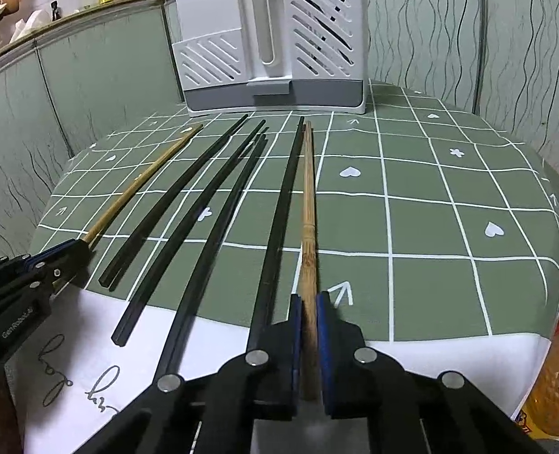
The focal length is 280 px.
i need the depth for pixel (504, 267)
Depth: 0.118 m.
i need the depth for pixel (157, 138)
Depth: 0.323 m.
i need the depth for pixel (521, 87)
Depth: 0.361 m.
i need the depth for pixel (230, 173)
Depth: 0.222 m.
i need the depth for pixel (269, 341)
Depth: 0.083 m.
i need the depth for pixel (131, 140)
Depth: 0.340 m.
